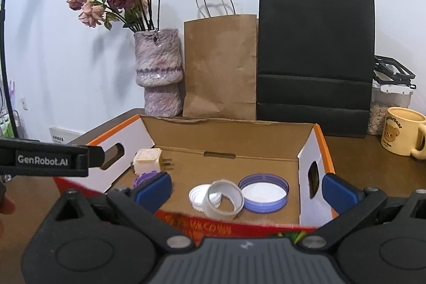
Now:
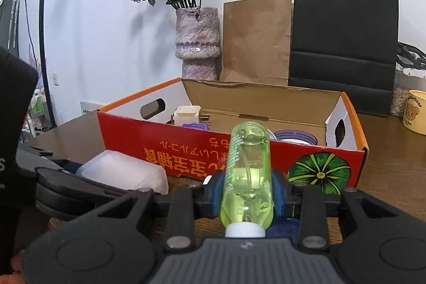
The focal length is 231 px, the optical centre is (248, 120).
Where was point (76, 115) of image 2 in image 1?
[47, 141]
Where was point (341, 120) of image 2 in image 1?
[314, 162]
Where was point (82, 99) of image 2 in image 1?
[50, 124]
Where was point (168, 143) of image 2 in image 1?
hidden
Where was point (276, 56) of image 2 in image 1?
[241, 79]
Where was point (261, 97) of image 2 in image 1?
[226, 133]
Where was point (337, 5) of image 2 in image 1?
[306, 20]
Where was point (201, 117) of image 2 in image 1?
[163, 162]
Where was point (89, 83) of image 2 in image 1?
[56, 109]
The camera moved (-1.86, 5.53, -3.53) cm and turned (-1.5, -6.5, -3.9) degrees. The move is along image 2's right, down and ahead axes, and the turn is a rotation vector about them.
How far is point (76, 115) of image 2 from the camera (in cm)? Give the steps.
In image 1: (47, 141)
Lens distortion: too large to triangulate
Depth by eye ≈ 117.6 cm
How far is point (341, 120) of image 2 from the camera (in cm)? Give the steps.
In image 1: (314, 162)
Lens distortion: too large to triangulate
Depth by eye ≈ 31.7 cm
